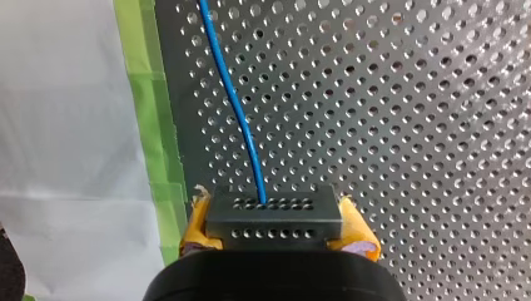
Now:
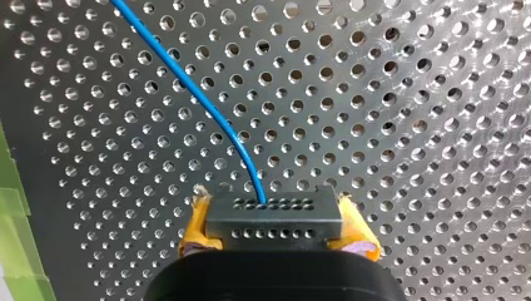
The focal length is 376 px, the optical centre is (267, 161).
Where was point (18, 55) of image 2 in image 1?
[195, 92]
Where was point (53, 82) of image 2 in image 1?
[218, 110]
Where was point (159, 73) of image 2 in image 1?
[295, 105]
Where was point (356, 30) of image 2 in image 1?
[442, 78]
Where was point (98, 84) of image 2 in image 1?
[250, 112]
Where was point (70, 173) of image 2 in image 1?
[221, 173]
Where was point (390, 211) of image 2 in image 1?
[459, 204]
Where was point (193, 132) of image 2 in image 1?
[315, 145]
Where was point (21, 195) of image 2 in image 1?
[183, 187]
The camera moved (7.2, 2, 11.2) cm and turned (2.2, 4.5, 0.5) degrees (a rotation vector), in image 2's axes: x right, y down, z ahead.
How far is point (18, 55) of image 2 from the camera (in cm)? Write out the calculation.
Same point in image 1: (195, 92)
Lens distortion: small
Corrected for the turn = (195, 92) rotated by (-2.2, -4.5, -0.5) degrees = (164, 106)
Parallax in x = 164 − 18 = 146 px
Pixels from centre = 164 − 267 = -103 px
Depth = (focal length × move right − pixels from centre × move ahead) ÷ parallax = (376 × 7.2 − (-103) × 11.2) ÷ 146 = (2707.2 − (-1153.6)) ÷ 146 = 3860.8 ÷ 146 = 26.4 cm
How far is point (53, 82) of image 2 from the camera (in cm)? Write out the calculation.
Same point in image 1: (218, 110)
Lens distortion: small
Corrected for the turn = (218, 110) rotated by (-2.2, -4.5, -0.5) degrees = (187, 125)
Parallax in x = 187 − 53 = 134 px
Pixels from centre = 187 − 267 = -80 px
Depth = (focal length × move right − pixels from centre × move ahead) ÷ parallax = (376 × 7.2 − (-80) × 11.2) ÷ 134 = (2707.2 − (-896)) ÷ 134 = 3603.2 ÷ 134 = 26.9 cm
